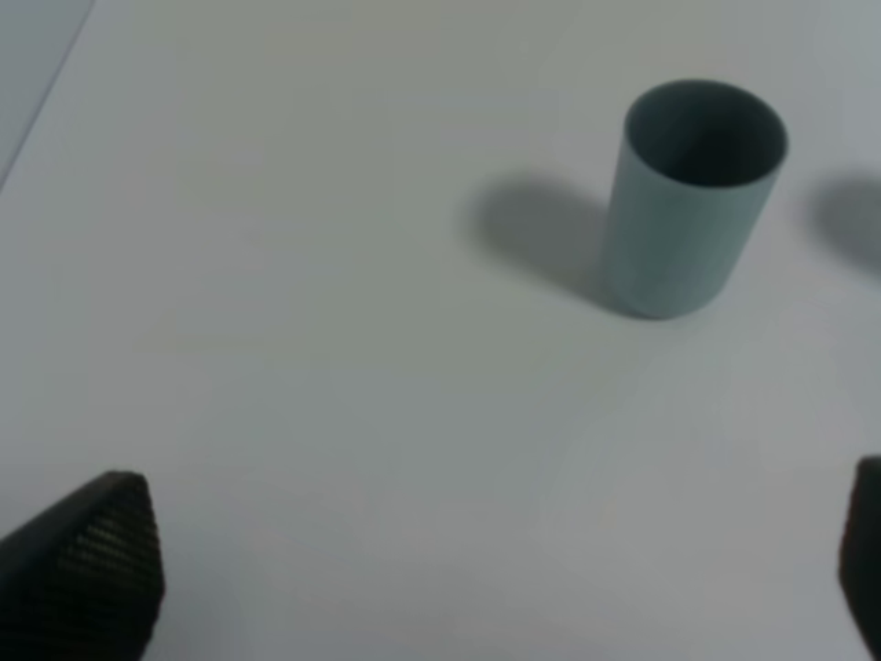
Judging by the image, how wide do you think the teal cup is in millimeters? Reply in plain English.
The physical width of the teal cup comes out to 63 mm.

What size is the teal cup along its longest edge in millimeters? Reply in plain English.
Measured end to end, the teal cup is approximately 113 mm.

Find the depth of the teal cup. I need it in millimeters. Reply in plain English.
Looking through the camera, the teal cup is about 339 mm away.

